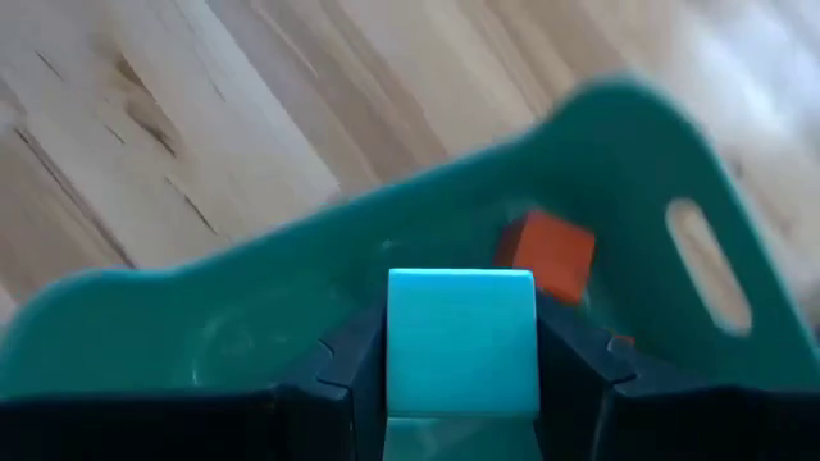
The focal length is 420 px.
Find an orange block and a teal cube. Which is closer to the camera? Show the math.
Orange block: pixel (547, 247), depth ≈ 16.9 cm
Teal cube: pixel (463, 341), depth ≈ 8.6 cm
Depths: 8.6 < 16.9
Answer: teal cube
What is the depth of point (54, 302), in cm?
9.9
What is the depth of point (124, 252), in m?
0.17
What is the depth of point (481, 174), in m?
0.18
